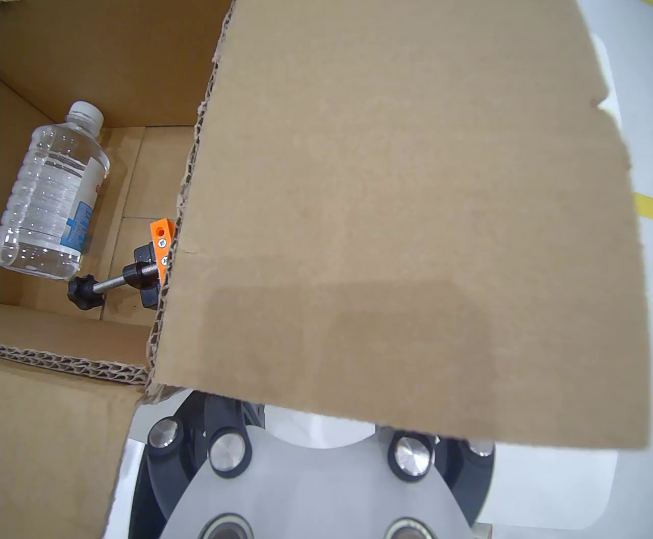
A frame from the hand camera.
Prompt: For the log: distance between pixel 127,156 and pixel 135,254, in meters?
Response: approx 0.137 meters

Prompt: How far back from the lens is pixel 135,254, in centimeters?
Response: It's 22.5 centimeters away.

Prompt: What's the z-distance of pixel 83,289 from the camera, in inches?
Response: Around 8.7 inches.

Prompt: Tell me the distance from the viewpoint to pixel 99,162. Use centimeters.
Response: Estimated at 25.3 centimeters.

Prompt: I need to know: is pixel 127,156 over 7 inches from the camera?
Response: Yes

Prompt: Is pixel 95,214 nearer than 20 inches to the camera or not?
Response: Yes

